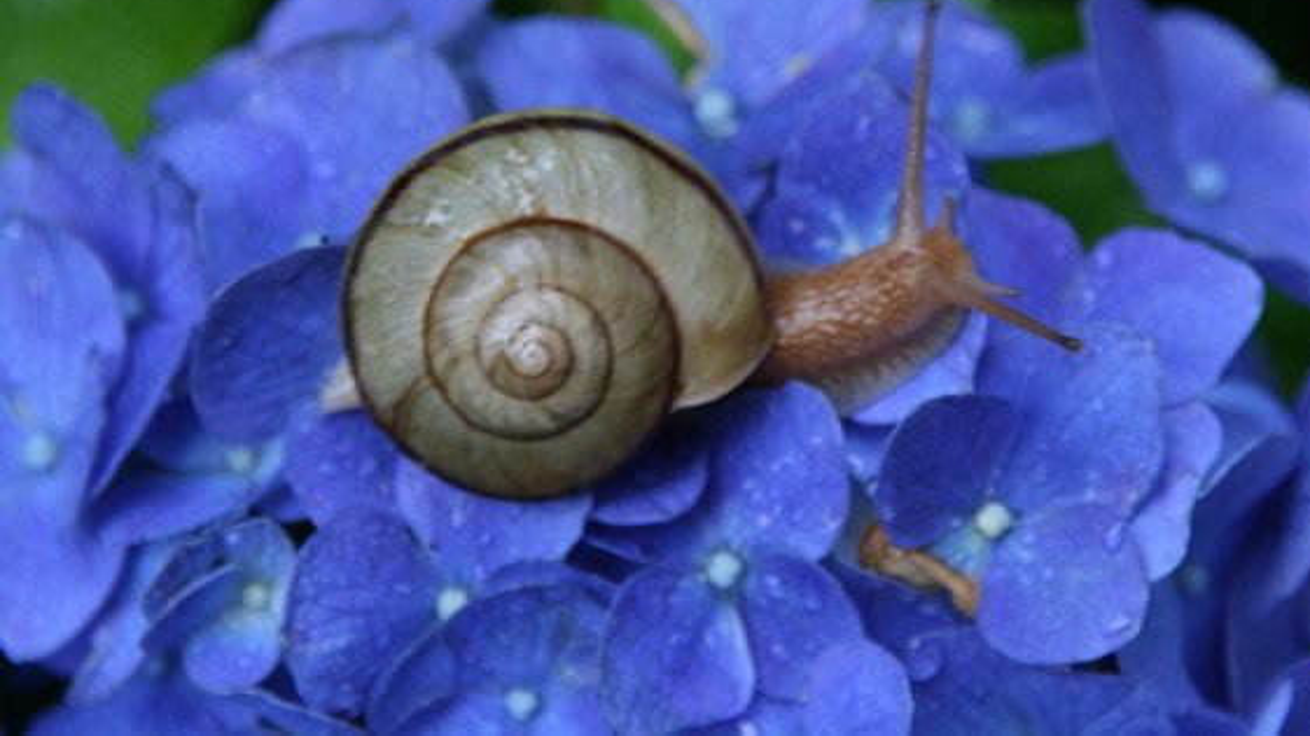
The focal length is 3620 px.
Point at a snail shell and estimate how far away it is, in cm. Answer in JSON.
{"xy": [549, 302], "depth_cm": 27.7}
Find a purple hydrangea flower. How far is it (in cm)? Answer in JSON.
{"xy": [1248, 157], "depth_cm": 32.2}
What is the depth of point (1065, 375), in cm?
27.9
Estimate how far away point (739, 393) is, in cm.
28.2
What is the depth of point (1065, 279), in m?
0.286
